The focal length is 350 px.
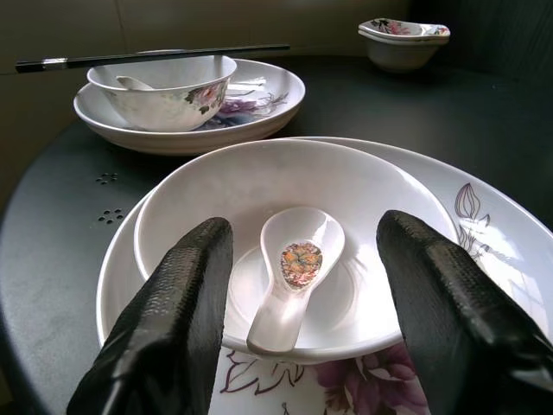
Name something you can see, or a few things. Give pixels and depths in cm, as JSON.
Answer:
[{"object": "floral bowl", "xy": [165, 91], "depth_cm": 26.7}, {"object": "white bowl", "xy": [260, 177], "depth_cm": 20.1}, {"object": "ceramic spoon", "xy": [289, 277], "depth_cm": 17.0}]

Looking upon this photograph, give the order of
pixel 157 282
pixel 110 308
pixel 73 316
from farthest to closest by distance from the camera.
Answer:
pixel 73 316
pixel 110 308
pixel 157 282

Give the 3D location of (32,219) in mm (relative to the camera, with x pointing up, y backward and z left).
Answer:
(-10, -229, 162)

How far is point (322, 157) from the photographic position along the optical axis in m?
0.199

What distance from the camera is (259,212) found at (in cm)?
20.0

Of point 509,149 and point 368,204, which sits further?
point 509,149

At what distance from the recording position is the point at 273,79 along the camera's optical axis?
0.390m

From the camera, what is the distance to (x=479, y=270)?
0.068 m

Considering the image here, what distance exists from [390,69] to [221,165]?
427 mm

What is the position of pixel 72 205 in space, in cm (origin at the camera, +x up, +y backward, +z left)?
(-0.1, -24.2, 14.3)

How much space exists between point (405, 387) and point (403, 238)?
8.3cm

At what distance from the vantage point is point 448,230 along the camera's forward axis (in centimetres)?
14.6

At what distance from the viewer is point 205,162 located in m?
0.181

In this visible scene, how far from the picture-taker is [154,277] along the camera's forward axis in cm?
6.9

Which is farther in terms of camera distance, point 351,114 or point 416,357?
point 351,114

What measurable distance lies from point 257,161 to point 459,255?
0.140 meters

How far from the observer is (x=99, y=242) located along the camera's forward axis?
0.211 meters

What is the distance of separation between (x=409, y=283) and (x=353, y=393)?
7.8cm
